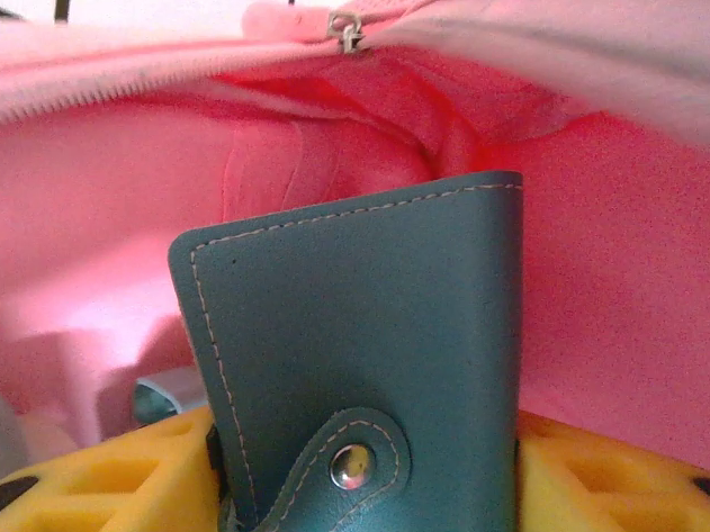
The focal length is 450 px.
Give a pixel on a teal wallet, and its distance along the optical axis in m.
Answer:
[357, 334], 0.067 m

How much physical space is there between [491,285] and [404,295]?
0.013 m

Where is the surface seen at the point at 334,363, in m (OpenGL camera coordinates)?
(-0.003, -0.015, -0.068)

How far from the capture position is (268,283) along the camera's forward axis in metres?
0.068

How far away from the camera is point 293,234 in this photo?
0.067m

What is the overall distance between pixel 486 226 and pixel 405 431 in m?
0.033

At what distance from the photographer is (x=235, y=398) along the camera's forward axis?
6.8 centimetres

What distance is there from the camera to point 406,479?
6.6cm

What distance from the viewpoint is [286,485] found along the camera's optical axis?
0.067 meters

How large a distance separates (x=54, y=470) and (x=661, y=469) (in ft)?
0.294

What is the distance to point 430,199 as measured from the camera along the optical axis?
64 mm

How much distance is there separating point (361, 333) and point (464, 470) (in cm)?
2.6

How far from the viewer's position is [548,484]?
0.064 meters

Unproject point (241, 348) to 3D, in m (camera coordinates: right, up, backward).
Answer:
(-0.017, -0.013, -0.068)

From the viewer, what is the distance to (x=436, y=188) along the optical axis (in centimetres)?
6.4
